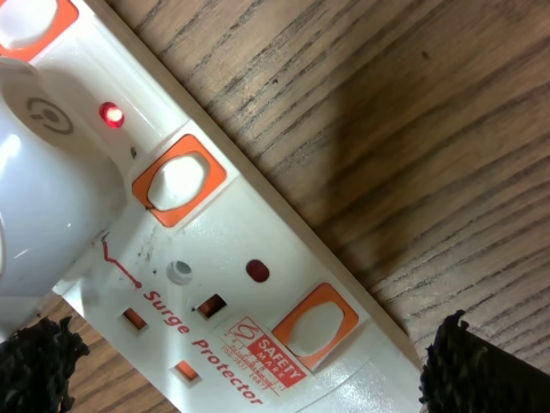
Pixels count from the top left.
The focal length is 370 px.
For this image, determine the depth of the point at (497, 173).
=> 11.3 centimeters
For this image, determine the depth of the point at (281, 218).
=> 10.2 centimeters
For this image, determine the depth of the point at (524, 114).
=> 10.7 centimeters
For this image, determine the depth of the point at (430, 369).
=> 9.9 centimeters
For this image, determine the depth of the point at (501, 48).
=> 10.3 centimeters
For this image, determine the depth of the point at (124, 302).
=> 10.6 centimeters
